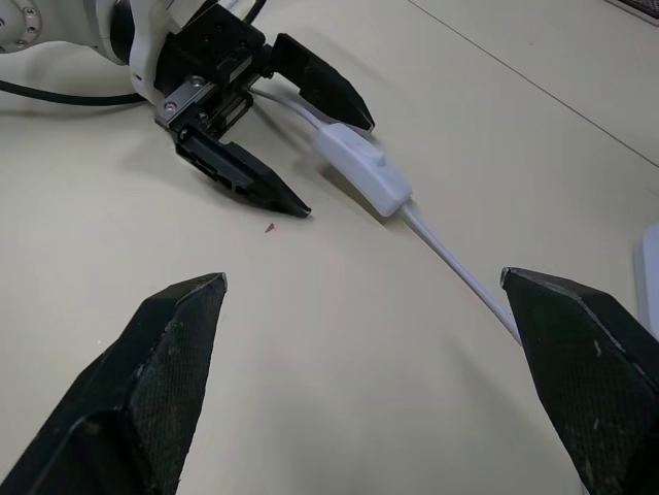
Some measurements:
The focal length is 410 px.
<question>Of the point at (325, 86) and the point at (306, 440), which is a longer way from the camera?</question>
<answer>The point at (325, 86).</answer>
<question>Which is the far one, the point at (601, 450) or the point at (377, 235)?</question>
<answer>The point at (377, 235).</answer>
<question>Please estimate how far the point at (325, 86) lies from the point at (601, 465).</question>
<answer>0.221 m.</answer>
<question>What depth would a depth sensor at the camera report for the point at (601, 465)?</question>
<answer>0.066 m.</answer>
